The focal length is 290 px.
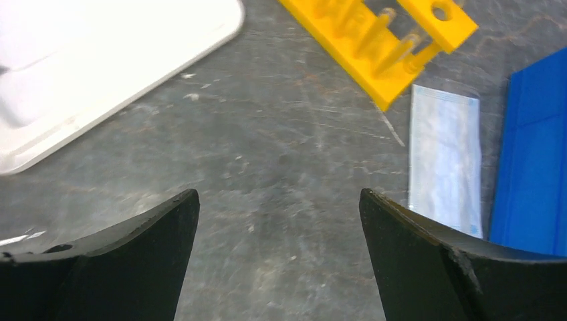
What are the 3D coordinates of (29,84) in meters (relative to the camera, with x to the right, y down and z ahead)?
(-0.242, -0.074, 0.275)

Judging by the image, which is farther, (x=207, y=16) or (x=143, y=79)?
(x=207, y=16)

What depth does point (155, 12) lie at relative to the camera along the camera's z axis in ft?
1.022

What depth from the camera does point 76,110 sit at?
275 mm

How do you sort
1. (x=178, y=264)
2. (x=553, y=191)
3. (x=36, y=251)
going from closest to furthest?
(x=178, y=264) < (x=36, y=251) < (x=553, y=191)

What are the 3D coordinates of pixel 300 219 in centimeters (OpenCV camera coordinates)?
(1.9, 6.0, 30.0)

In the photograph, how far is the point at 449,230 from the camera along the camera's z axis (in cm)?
9.2

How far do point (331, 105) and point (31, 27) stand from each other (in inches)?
12.51

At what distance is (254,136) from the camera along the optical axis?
30.8cm

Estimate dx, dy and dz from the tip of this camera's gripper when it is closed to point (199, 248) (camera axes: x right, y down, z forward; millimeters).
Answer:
(-78, 67, 128)

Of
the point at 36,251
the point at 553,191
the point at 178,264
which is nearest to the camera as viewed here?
the point at 178,264

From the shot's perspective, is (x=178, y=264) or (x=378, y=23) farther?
(x=378, y=23)

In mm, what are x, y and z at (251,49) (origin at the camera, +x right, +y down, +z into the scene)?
(-34, -127, 327)

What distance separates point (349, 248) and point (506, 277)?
261 mm

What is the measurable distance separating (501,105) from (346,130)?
223mm

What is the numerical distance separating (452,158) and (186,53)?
326 mm

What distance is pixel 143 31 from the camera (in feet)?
1.000

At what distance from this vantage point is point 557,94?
310 millimetres

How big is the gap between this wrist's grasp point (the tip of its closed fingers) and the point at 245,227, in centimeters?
15.2

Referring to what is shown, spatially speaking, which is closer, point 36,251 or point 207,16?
point 36,251

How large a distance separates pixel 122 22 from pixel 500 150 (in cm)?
46.7

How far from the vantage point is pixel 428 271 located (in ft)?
0.262

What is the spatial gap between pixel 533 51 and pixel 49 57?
1.960 ft

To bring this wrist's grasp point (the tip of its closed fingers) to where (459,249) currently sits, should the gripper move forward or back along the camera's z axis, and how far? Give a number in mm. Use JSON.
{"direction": "back", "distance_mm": 77}

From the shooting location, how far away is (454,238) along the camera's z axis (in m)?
0.084

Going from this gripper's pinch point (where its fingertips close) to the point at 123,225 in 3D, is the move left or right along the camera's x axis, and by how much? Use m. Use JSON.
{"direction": "left", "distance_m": 0.050}

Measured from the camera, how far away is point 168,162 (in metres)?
0.287
